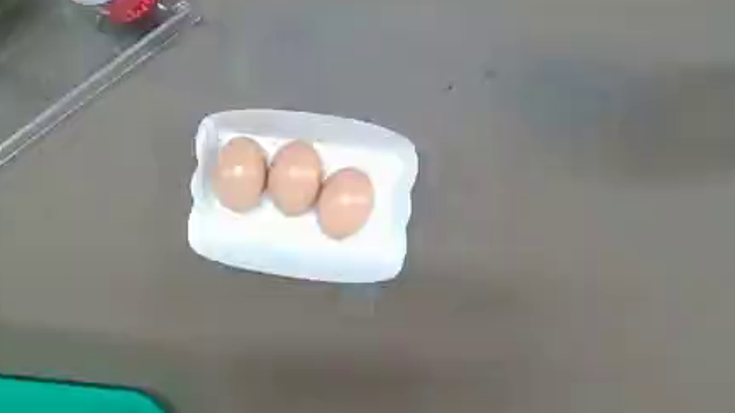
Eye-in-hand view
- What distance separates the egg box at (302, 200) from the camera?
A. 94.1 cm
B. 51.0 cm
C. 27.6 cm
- B
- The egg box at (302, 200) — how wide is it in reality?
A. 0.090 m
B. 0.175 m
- B
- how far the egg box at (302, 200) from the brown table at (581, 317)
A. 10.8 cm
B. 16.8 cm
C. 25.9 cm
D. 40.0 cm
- C
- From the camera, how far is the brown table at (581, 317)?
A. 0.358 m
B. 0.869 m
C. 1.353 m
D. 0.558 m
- D
